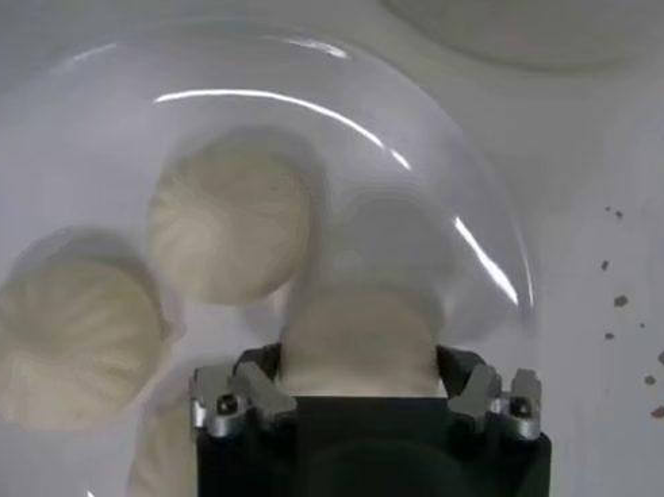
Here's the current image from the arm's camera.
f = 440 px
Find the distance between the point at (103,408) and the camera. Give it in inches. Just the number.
7.7
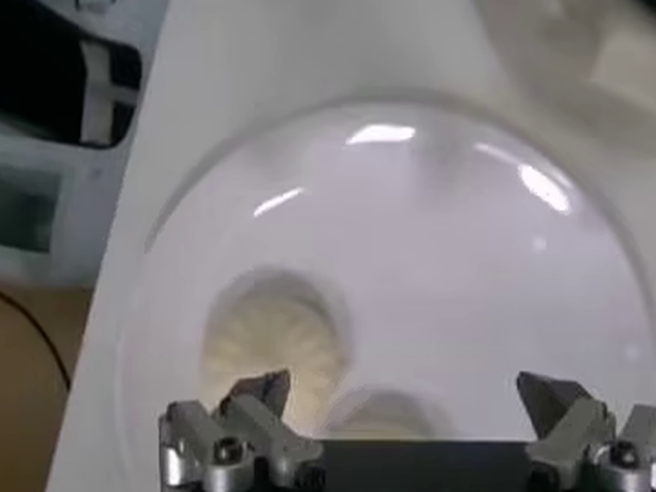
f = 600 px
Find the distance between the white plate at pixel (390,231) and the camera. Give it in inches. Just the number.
14.9
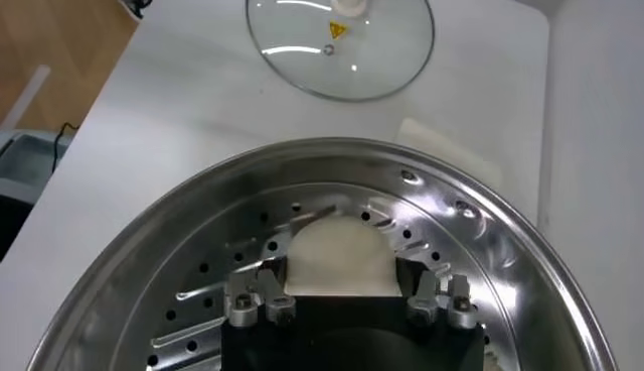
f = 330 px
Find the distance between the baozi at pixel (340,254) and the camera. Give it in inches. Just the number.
9.1
